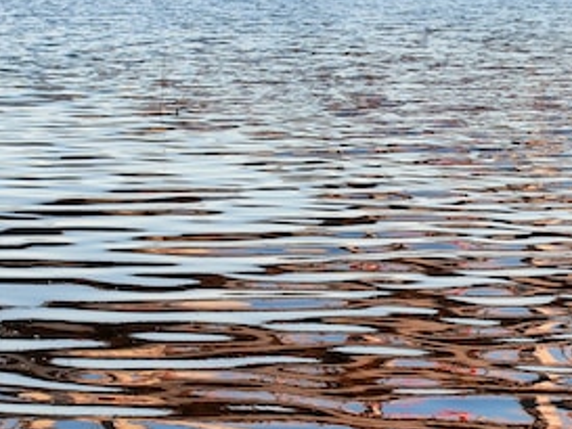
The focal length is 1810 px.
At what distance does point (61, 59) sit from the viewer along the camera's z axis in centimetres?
2552

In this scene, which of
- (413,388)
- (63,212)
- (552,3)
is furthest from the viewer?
(552,3)

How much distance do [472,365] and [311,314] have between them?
1.24m

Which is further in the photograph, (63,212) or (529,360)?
(63,212)

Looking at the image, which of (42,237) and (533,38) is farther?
(533,38)

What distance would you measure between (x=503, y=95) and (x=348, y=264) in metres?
11.1

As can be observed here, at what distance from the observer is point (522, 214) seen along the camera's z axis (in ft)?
37.7

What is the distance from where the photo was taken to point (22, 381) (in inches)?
273

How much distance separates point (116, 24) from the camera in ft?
114

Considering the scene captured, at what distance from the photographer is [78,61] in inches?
990

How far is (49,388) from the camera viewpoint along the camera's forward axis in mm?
6847

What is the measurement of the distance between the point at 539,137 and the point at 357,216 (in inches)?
202

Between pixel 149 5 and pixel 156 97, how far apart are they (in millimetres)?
23610

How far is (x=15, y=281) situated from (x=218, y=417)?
293 cm

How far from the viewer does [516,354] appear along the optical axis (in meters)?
7.40

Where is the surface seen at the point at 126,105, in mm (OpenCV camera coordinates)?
(-1639, -1126, 18844)

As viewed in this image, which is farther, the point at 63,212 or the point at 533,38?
the point at 533,38

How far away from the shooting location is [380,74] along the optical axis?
23480 mm

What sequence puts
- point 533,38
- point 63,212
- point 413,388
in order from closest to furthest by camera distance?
1. point 413,388
2. point 63,212
3. point 533,38

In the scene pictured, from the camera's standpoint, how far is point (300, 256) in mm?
9846

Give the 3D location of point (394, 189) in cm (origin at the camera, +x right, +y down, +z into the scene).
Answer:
(77, -18, 1276)

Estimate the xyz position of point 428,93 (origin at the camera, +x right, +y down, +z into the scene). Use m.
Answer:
(1.63, -1.39, 20.67)

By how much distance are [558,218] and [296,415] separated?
17.1 ft
